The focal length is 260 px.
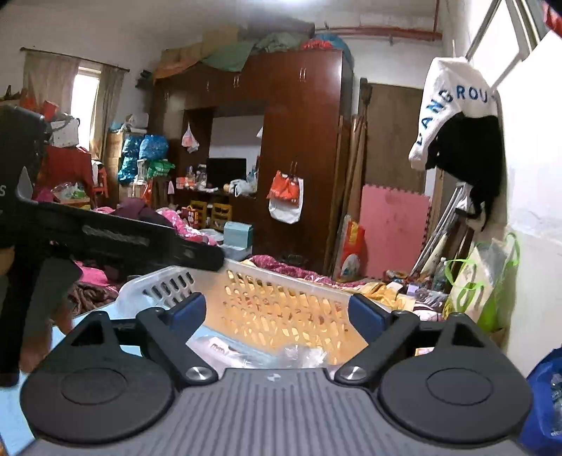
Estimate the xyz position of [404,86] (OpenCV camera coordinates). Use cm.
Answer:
(136.9, -161.8, 228.2)

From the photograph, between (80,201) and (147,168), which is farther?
(147,168)

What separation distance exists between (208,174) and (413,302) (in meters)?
2.83

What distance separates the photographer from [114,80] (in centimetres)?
278.3

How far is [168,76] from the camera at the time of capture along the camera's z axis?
290.8cm

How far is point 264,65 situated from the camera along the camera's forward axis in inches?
92.79

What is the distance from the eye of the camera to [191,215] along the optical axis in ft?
8.95

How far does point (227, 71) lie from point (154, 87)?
133.6 cm

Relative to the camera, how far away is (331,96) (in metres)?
2.17

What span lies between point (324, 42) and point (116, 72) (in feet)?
9.75

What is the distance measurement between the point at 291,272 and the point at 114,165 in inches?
121.00

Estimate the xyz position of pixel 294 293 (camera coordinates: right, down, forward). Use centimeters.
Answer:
(2.1, 7.8, 34.5)

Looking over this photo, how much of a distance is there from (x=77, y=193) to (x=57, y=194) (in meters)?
0.27

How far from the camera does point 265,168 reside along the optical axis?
2572 millimetres

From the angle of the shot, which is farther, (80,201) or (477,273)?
(80,201)

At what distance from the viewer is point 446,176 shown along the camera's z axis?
7.307ft

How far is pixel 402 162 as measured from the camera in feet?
8.09

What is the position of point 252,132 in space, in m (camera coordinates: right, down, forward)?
(-0.328, -1.272, 3.052)

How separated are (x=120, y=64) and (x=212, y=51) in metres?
1.56

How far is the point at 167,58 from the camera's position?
2.87m

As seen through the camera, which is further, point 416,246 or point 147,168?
point 147,168

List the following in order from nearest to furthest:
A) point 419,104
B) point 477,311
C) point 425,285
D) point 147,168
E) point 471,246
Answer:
point 477,311 < point 471,246 < point 425,285 < point 419,104 < point 147,168

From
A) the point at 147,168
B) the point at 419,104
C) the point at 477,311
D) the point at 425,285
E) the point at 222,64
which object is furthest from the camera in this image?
the point at 147,168
